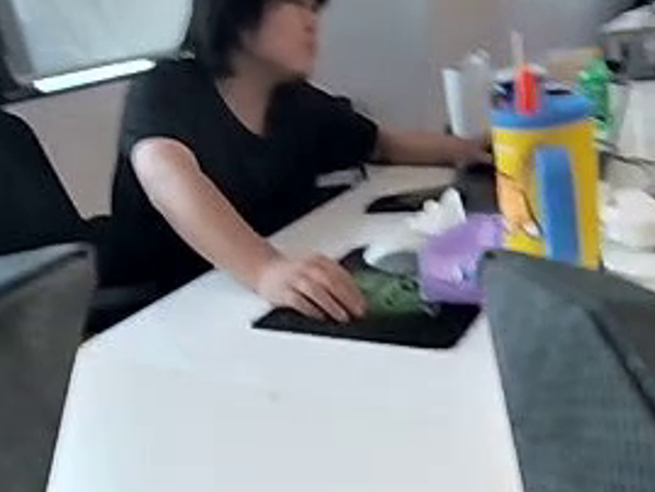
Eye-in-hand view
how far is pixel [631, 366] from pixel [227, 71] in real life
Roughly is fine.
44 inches.
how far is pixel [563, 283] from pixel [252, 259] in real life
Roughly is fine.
32 inches.
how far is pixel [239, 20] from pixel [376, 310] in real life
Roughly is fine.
21 inches.
